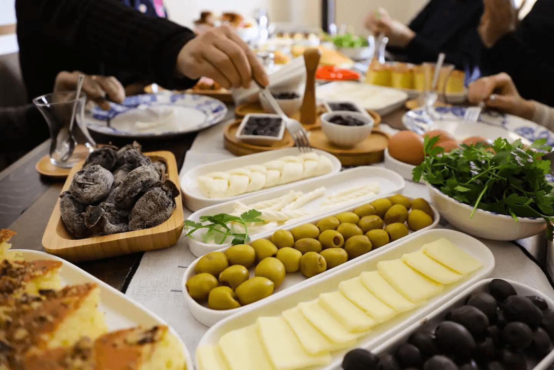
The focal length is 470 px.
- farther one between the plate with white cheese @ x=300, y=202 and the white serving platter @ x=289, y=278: plate with white cheese
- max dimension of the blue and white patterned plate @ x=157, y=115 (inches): 9.5
